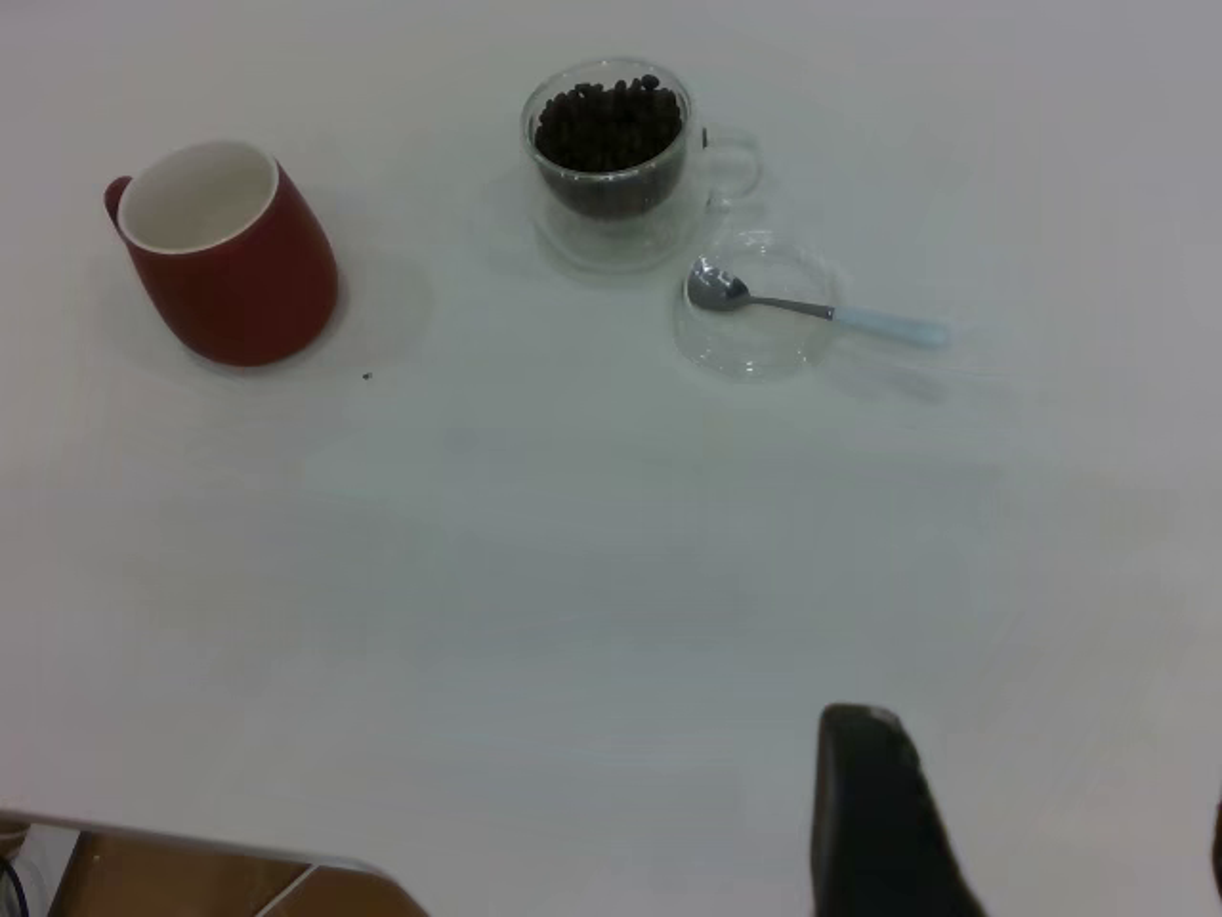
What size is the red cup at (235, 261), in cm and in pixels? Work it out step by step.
True size ≈ 11.2 cm
Edge pixels: (181, 150), (282, 358)
Size in pixels = sqrt((282 - 181)^2 + (358 - 150)^2) = 231 px
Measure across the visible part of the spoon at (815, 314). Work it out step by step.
True size ≈ 13.1 cm
Edge pixels: (686, 279), (935, 347)
Size in pixels = sqrt((935 - 686)^2 + (347 - 279)^2) = 258 px
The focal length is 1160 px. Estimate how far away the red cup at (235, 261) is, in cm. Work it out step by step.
Depth = focal length * true size / size in pixels = 1160 * 11.2 / 231 = 56.2 cm
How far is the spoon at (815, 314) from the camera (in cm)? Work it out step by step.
Depth = focal length * true size / size in pixels = 1160 * 13.1 / 258 = 58.9 cm
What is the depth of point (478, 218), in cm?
65.1
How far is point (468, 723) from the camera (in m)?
0.50
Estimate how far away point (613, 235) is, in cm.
62.2
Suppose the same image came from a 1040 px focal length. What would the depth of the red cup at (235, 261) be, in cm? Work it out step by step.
Depth = focal length * true size / size in pixels = 1040 * 11.2 / 231 = 50.4 cm
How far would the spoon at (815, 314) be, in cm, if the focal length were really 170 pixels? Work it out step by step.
Depth = focal length * true size / size in pixels = 170 * 13.1 / 258 = 8.6 cm
